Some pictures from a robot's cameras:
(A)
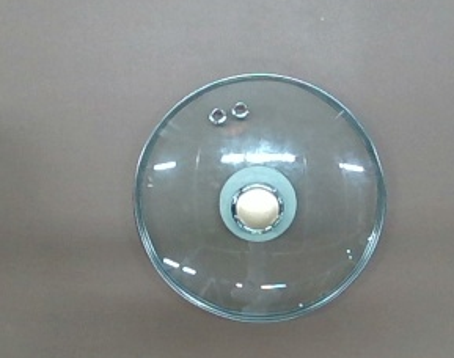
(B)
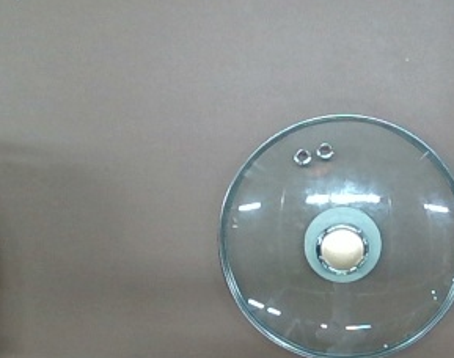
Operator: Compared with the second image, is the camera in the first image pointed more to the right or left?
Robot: right
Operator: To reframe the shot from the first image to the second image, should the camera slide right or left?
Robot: left
